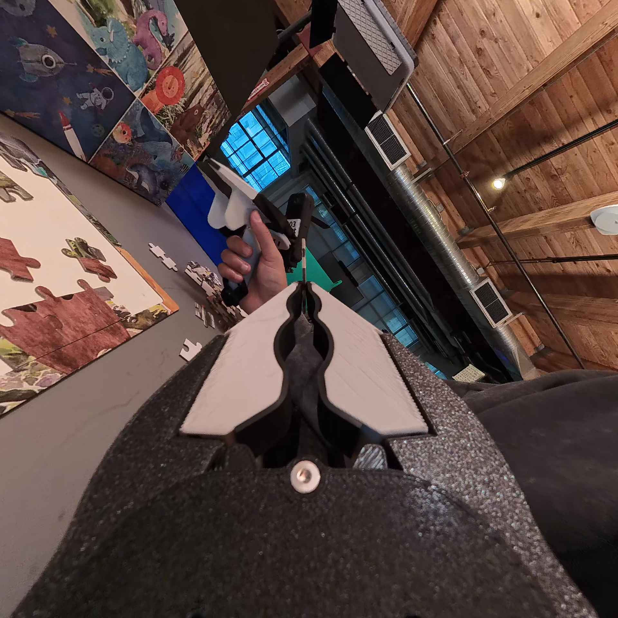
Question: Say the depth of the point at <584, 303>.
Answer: 318.4 cm, roughly.

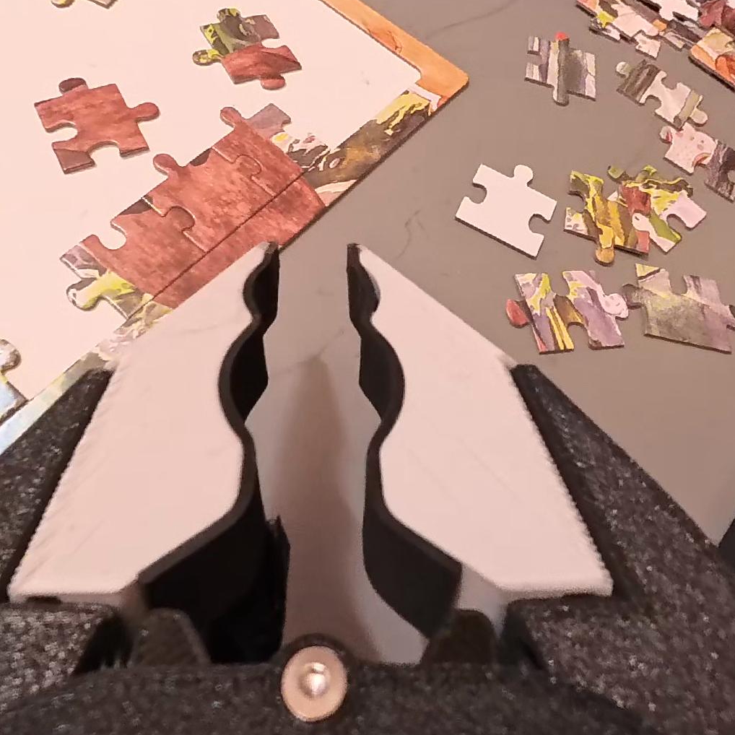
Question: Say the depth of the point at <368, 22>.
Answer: 24.9 cm, roughly.

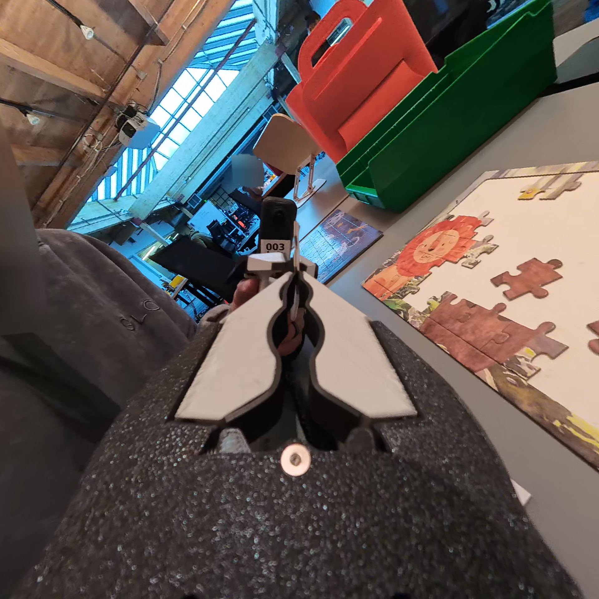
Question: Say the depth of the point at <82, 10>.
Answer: 287.9 cm, roughly.

